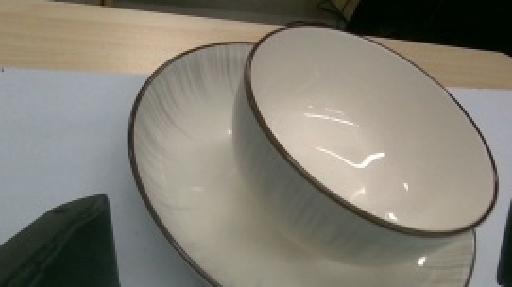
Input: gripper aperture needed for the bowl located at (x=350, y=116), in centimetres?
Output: 10.8
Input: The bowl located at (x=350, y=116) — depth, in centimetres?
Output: 21.1
